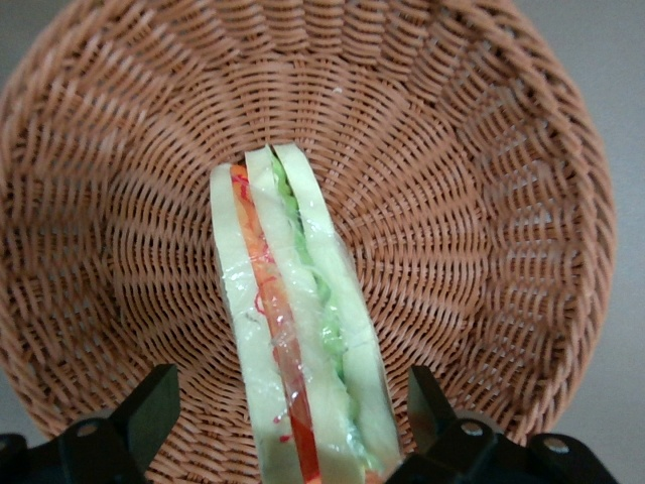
[request] Which is at less depth: the spot at pixel (615, 384) or the sandwich seen at (297, 343)? Answer in JSON.
[reply] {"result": "sandwich seen at (297, 343)"}
[request] How far away from the viewer does the spot at pixel (127, 379) sit? Use centimeters. No need to be exact. Answer in JSON.
[reply] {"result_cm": 22}
[request] What distance separates the spot at pixel (251, 57) from the spot at pixel (608, 88)? Use centimeters. No need to be exact. Answer in JSON.
[reply] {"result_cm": 20}
